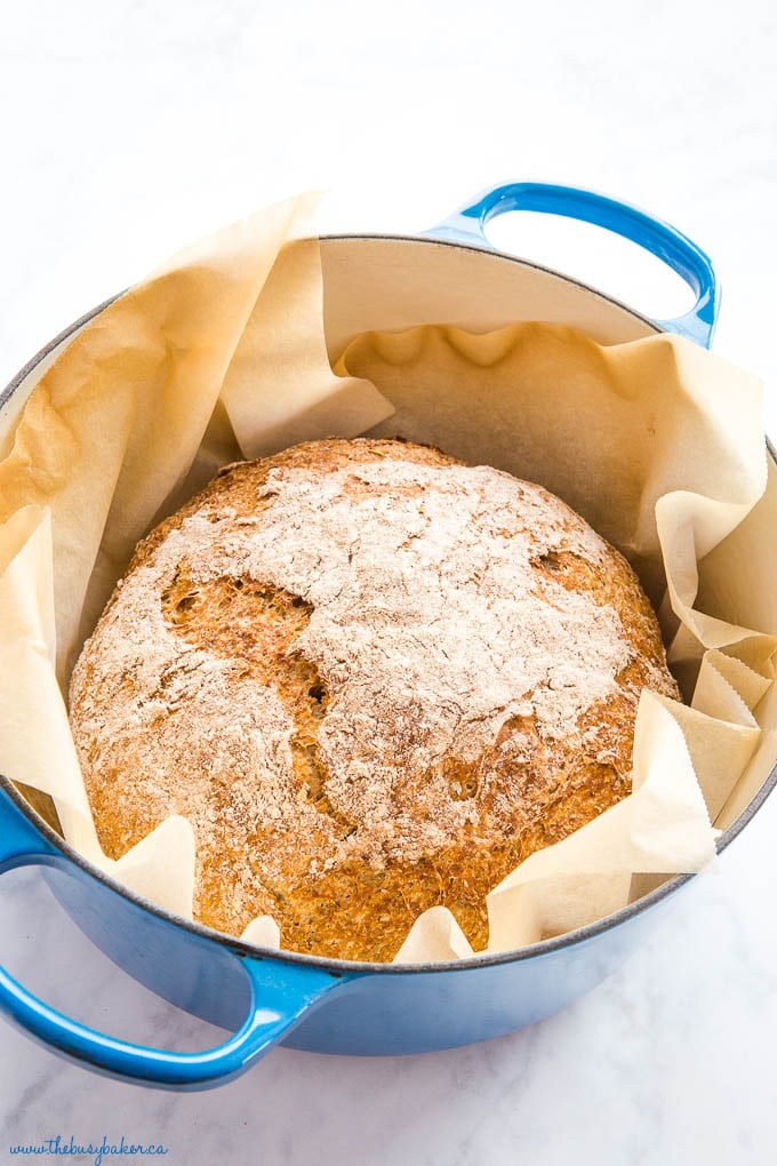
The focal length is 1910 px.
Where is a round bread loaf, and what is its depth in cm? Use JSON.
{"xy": [363, 691], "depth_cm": 66.5}
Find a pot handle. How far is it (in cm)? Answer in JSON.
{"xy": [606, 220], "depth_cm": 75.9}
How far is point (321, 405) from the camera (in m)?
0.783
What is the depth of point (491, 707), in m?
0.665
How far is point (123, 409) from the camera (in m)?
0.741
